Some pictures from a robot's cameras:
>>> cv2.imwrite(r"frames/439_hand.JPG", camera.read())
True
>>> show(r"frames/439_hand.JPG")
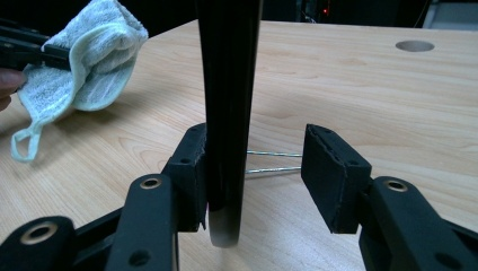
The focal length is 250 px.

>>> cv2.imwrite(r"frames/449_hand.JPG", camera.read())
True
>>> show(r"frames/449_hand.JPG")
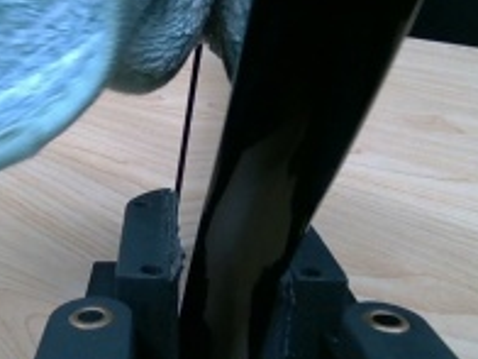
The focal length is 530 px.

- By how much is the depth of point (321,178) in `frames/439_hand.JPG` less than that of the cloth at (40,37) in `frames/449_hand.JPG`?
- 0.024 metres
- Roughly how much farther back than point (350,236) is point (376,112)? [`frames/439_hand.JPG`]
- 0.097 metres
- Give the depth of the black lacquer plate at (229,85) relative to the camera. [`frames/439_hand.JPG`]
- 0.066 metres
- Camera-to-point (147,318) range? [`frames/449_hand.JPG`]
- 0.077 metres
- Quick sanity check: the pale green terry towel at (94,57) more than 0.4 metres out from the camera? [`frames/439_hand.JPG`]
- nope
